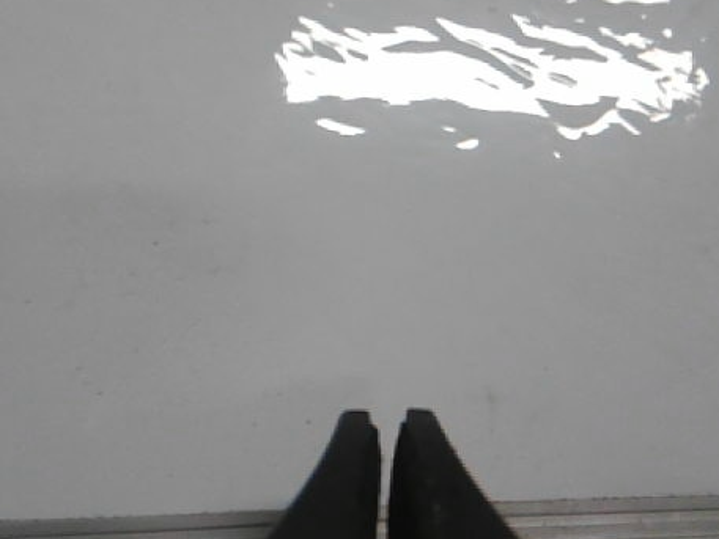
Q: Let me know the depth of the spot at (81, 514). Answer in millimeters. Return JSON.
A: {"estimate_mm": 154}
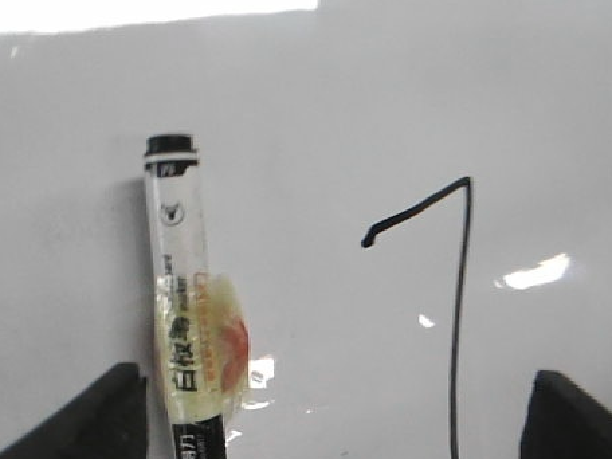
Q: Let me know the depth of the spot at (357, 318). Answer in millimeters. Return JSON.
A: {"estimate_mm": 238}
